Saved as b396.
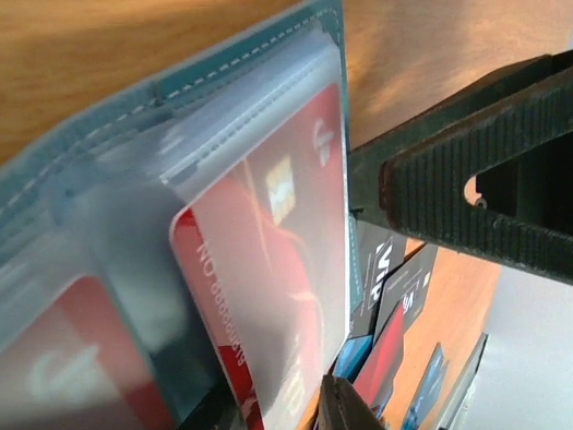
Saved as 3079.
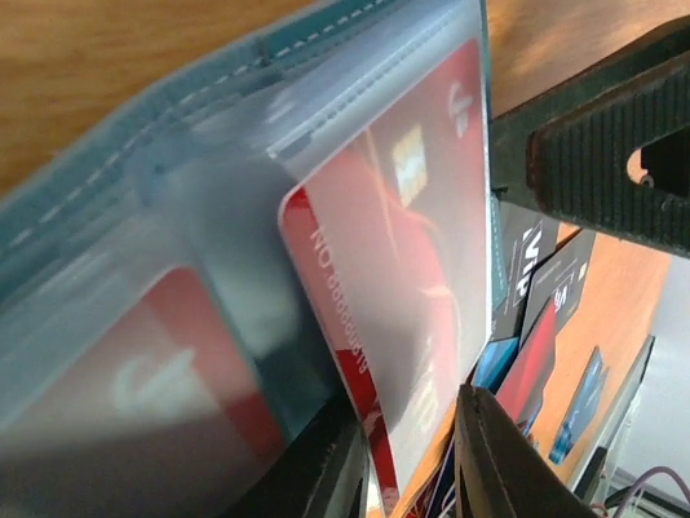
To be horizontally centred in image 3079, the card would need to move right.
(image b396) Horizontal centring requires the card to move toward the right.
